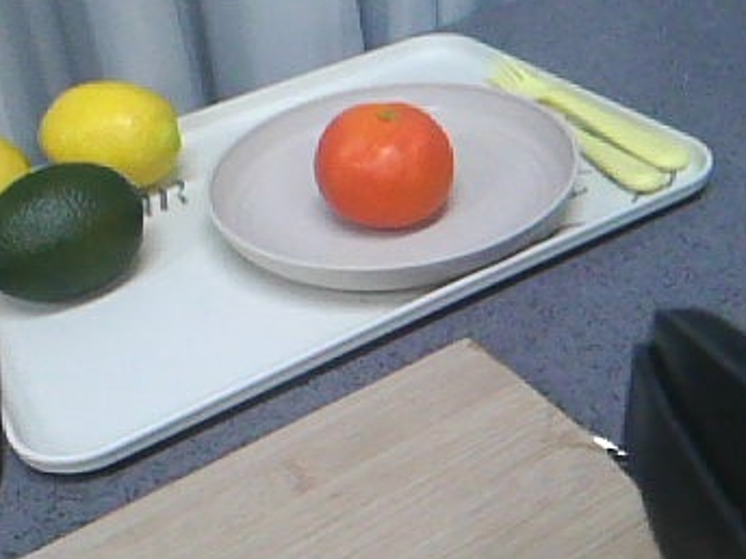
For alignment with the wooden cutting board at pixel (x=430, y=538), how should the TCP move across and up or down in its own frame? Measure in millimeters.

Right 43 millimeters, down 178 millimeters.

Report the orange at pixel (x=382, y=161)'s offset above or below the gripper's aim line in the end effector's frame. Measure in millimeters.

Down 120 millimeters.

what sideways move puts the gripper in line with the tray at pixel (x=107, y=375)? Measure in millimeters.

Left 85 millimeters.

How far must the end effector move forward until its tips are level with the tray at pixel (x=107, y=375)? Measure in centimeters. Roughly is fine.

31 centimeters.

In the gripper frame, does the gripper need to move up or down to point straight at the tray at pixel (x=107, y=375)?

Down.

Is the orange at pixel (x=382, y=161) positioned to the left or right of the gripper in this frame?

Right.

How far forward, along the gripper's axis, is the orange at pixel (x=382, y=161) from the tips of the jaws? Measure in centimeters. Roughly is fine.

38 centimeters.

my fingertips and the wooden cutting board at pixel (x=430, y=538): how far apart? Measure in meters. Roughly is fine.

0.26 meters.

